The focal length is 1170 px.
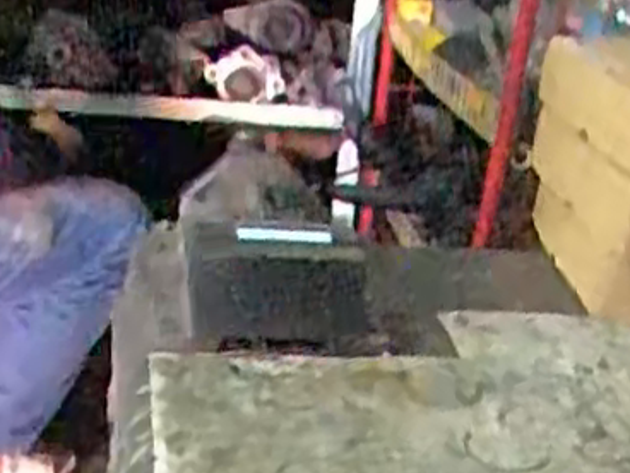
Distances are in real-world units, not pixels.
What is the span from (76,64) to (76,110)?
0.293m

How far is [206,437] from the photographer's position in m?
0.899

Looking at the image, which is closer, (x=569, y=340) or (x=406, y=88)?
(x=569, y=340)

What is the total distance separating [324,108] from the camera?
2036 mm

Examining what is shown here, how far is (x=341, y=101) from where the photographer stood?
2.106m

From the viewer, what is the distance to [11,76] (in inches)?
80.16

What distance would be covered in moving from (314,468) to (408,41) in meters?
1.216

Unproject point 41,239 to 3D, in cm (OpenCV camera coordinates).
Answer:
(-36.0, 0.4, 155.5)

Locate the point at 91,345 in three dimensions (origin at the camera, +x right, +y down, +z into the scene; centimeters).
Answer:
(-32.3, 15.8, 169.8)

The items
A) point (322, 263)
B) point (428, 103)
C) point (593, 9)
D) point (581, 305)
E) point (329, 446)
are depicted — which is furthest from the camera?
point (428, 103)

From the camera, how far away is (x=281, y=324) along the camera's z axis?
1.103 meters

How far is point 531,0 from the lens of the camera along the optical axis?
134.4 centimetres

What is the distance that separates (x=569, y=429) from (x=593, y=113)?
434mm

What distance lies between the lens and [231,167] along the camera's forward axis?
3.867 ft

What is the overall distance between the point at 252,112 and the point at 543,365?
1070 mm

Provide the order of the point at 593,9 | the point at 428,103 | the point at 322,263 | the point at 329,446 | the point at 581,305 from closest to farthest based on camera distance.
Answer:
the point at 329,446
the point at 322,263
the point at 581,305
the point at 593,9
the point at 428,103

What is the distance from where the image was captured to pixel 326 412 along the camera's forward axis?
94.6 centimetres

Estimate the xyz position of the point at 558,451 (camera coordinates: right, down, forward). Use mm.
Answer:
(195, 172, 924)

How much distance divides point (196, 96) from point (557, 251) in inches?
36.21

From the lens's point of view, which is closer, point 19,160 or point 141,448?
point 141,448

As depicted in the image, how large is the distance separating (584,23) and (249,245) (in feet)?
1.942

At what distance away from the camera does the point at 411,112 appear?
191.9 centimetres
